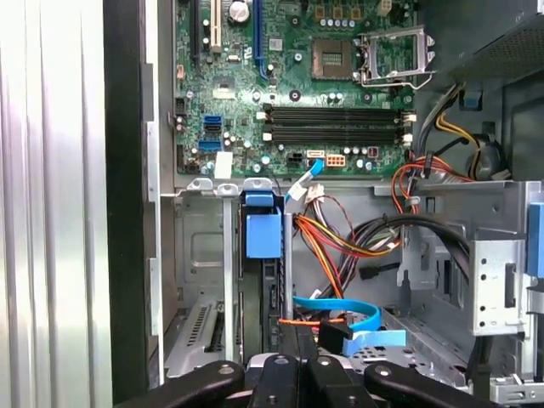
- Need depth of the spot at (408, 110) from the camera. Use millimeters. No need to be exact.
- roughly 340 millimetres
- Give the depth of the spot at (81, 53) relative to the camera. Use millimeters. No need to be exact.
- roughly 341 millimetres
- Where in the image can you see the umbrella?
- I don't see the umbrella anywhere in the frame.
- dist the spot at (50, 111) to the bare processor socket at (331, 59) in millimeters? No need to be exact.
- roughly 294 millimetres
